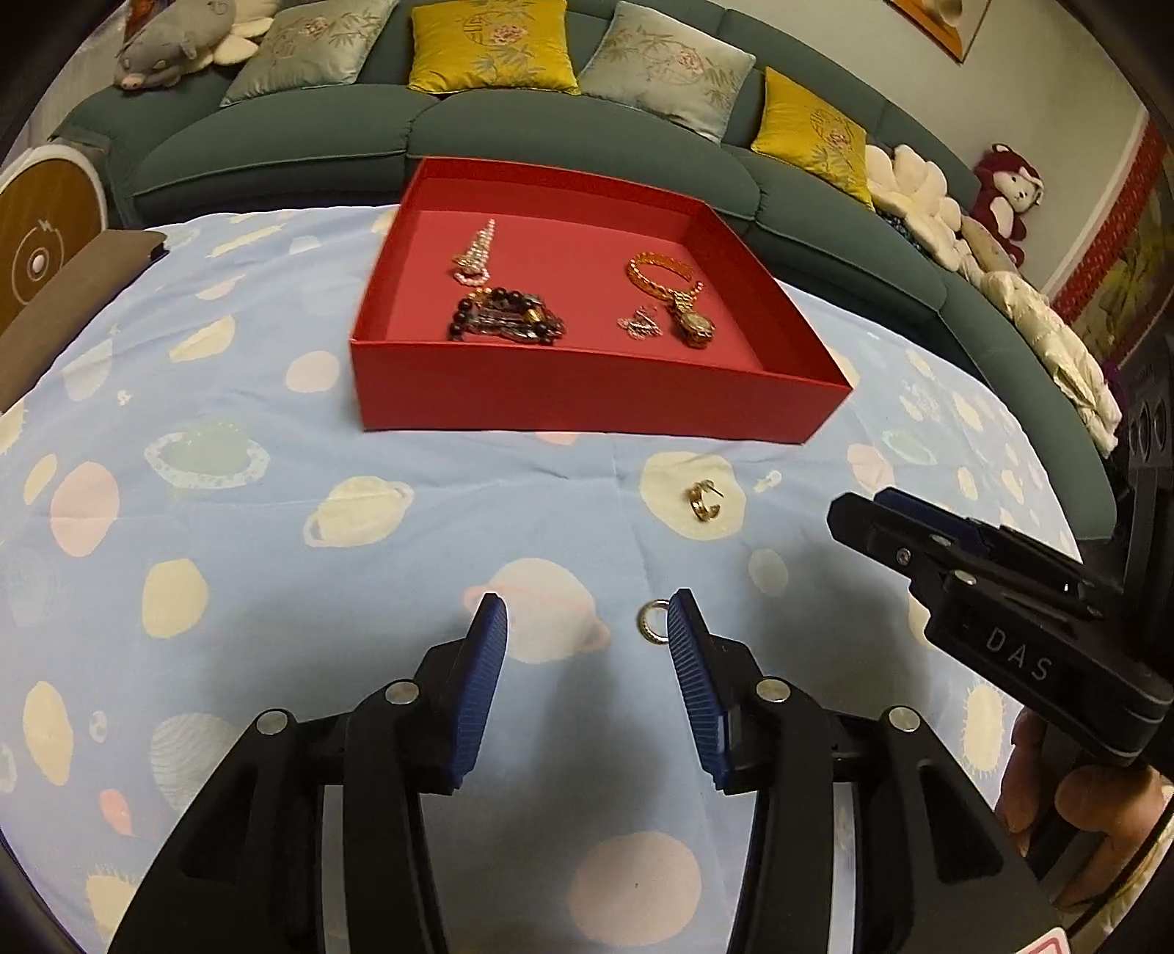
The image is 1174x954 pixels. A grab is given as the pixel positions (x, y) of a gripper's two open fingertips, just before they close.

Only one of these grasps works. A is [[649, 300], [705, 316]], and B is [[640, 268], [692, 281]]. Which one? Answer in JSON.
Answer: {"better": "A", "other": "slips"}

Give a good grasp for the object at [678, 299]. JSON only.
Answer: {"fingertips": [[648, 316], [732, 343]]}

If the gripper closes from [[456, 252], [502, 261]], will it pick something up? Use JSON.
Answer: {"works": true}

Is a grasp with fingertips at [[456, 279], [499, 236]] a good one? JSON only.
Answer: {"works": true}

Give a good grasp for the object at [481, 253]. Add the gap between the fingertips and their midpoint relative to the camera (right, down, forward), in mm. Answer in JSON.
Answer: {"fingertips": [[456, 248], [505, 263]], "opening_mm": 38, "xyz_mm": [-72, -157, 266]}

